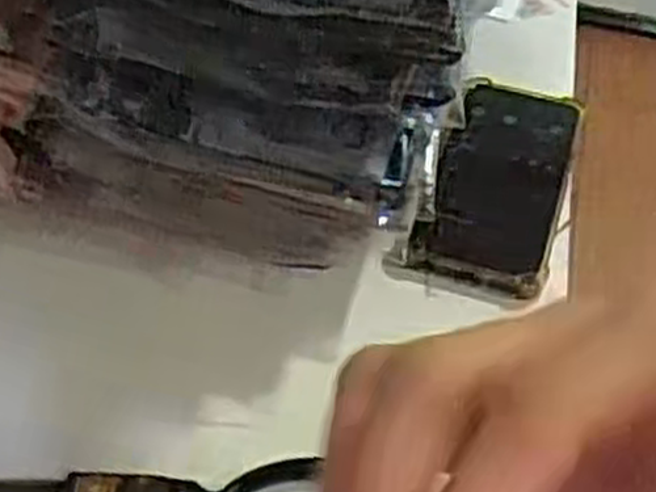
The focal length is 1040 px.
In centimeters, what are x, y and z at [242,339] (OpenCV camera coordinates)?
(-4.2, 4.5, 52.2)

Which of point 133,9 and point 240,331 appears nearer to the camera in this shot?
point 133,9

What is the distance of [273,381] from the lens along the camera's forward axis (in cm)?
50.8

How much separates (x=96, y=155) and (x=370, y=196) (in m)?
0.141

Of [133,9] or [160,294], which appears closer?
[133,9]

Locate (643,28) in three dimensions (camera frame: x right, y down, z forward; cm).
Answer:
(67.2, -46.3, 215.0)

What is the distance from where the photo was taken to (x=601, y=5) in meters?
2.117

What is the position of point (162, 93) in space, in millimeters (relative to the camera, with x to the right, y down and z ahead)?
(-78, -72, 486)

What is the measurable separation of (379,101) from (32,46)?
6.60 inches

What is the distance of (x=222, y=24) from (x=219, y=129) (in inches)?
2.46

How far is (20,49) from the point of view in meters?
0.496

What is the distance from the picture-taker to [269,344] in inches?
20.53

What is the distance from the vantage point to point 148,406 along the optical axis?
1.623ft

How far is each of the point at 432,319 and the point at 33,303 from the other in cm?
20.2

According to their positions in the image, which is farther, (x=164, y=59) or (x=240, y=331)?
(x=240, y=331)

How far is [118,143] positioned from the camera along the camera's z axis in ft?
1.674

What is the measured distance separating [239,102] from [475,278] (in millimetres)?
160

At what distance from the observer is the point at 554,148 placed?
61.4cm

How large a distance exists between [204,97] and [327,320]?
0.131 metres

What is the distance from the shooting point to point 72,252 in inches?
21.75

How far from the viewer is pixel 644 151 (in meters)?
1.867
